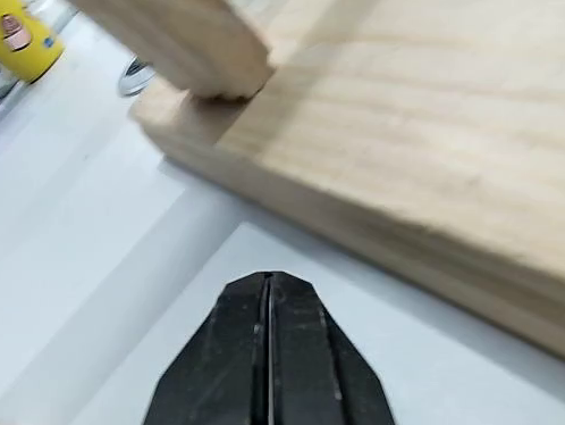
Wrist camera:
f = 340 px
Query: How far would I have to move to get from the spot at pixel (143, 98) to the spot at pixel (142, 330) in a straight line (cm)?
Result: 9.4
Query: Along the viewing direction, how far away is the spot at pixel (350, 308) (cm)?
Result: 8.2
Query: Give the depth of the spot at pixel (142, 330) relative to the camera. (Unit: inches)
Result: 4.3
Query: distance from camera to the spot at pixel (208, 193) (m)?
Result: 0.133
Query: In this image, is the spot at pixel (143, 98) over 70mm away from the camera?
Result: Yes.
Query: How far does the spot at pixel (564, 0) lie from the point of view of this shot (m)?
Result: 0.075
